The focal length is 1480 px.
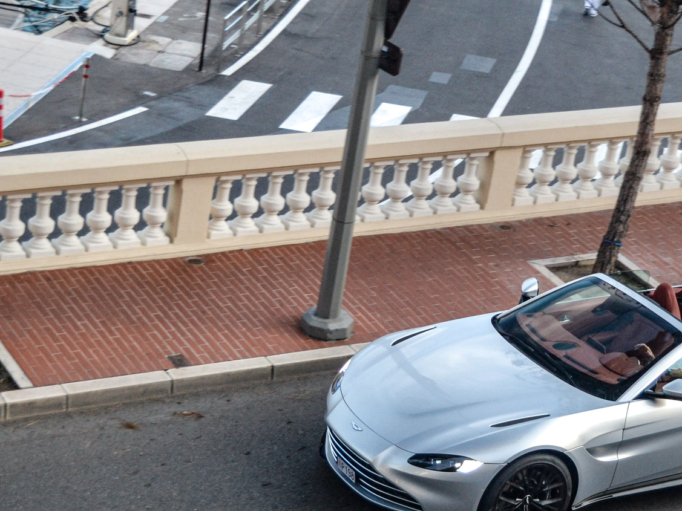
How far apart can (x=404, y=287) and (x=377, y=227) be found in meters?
1.07

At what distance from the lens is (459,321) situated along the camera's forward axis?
11.2 meters

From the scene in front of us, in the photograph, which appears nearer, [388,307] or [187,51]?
[388,307]

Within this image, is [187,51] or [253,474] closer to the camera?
[253,474]

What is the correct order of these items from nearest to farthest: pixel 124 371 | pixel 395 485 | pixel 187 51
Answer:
1. pixel 395 485
2. pixel 124 371
3. pixel 187 51

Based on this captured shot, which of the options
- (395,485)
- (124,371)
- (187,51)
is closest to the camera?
(395,485)

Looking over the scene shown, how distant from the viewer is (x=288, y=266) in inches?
551

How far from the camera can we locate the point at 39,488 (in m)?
10.3

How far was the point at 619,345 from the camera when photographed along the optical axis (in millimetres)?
10488

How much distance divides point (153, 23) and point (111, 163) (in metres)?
16.5

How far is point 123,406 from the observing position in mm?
11632

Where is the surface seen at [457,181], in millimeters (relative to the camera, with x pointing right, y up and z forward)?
(1221, 778, 15384)

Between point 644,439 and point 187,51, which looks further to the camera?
point 187,51

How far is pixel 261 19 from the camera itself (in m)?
29.6

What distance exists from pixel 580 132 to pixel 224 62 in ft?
42.1

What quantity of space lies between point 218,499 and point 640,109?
705 cm

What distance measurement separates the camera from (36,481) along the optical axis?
411 inches

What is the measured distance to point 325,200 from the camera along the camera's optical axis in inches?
571

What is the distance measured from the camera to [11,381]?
11.6 meters

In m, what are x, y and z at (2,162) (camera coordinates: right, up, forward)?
(-2.85, 0.79, 12.80)

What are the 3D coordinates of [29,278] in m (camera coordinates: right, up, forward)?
(-2.70, -0.20, 13.16)

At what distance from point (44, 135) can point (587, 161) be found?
998cm

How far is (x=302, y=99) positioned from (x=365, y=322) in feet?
42.1
